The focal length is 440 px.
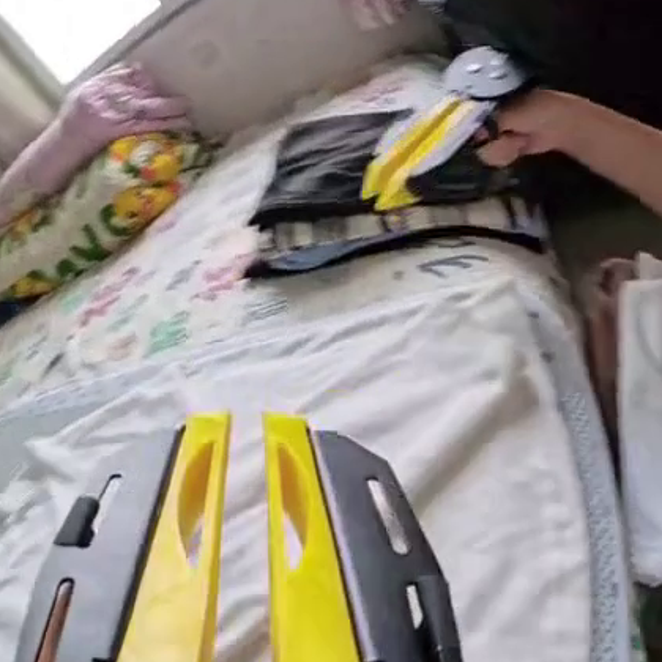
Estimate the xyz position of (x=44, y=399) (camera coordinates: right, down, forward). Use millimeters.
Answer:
(-672, 146, 892)

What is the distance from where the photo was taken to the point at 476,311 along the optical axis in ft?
1.623

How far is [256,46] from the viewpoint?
1787 mm

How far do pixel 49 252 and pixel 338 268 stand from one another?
1537 millimetres

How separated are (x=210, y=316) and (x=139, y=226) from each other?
1012 millimetres

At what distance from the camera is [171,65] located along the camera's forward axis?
1.832 meters

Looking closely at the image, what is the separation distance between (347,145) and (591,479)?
0.654 meters

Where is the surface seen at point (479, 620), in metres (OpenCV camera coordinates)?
(0.111, 0.190, 0.257)

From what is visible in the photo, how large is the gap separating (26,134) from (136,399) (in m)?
2.167

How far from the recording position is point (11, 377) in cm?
121.9

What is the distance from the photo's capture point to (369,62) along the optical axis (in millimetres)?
1790

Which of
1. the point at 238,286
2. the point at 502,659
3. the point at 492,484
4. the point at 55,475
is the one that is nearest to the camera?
the point at 502,659

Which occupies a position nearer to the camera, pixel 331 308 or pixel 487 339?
pixel 487 339

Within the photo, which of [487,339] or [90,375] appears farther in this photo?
[90,375]

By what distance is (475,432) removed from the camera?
360 mm

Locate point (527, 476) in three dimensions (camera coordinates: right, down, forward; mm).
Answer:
(163, 111, 334)

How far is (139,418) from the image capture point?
62.8 centimetres

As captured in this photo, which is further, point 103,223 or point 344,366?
point 103,223

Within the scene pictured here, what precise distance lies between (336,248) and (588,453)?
0.475 meters

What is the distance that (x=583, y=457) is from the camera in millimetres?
342

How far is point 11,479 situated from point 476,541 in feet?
2.820

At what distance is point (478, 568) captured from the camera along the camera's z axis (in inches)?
11.04

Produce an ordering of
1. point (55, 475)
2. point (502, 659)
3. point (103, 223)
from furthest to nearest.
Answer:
point (103, 223), point (55, 475), point (502, 659)
